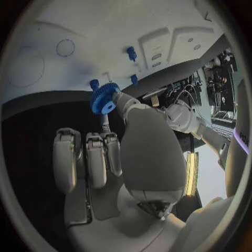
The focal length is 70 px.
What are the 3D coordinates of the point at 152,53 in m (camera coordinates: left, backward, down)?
(-0.061, -0.111, -0.121)

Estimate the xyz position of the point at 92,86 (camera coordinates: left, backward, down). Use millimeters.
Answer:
(75, -150, -75)

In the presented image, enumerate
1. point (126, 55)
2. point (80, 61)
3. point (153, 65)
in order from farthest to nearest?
point (153, 65) → point (126, 55) → point (80, 61)

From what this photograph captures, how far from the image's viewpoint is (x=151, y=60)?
134 millimetres

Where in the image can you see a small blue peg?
(94, 84)

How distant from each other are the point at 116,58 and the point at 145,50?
0.183ft

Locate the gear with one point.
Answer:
(104, 99)

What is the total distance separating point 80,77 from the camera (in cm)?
11.5

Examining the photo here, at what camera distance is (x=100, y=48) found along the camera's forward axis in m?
0.078

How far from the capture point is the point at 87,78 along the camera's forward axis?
13.1cm

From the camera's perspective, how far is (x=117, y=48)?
0.089 meters

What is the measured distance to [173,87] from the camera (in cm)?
97.3

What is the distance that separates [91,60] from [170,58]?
7.63 inches

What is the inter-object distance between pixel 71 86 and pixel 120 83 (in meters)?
0.153

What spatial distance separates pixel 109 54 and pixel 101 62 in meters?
0.020

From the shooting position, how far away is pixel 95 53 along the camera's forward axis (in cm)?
8.3

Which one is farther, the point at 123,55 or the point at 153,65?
the point at 153,65

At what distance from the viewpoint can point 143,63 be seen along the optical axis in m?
0.150

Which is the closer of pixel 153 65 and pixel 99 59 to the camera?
pixel 99 59
